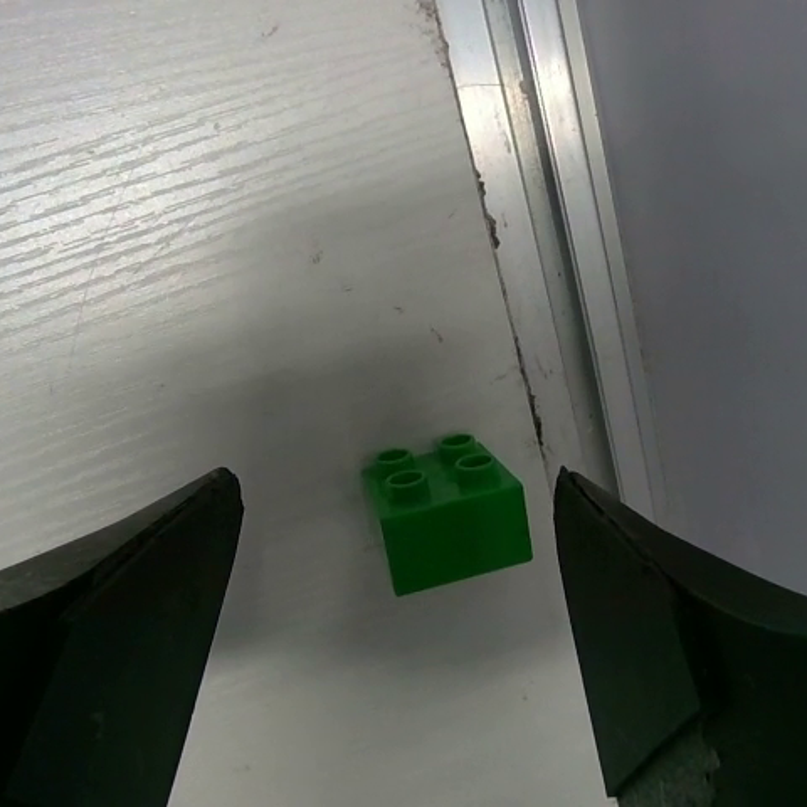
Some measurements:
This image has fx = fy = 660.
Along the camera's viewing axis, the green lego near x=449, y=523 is 14.2 cm out.
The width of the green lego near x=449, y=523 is 3.2 cm.
